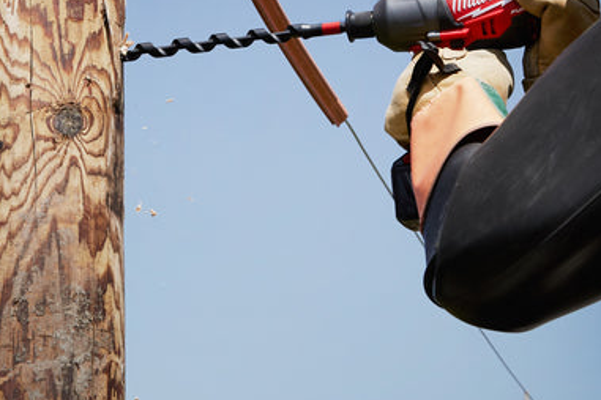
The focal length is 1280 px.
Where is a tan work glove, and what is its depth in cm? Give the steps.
Position in the image: (445, 115)
Opposite edges: (398, 216), (486, 49)
Span in pixels = √((486 - 398)² + (216 - 49)²) = 189 px
True span ≈ 17.8 cm
Depth = focal length × true span / span in pixels = 1280 × 17.8 / 189 = 120.6 cm
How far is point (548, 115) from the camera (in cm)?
102.4
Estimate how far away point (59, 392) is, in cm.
150.6
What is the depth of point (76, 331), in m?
1.538
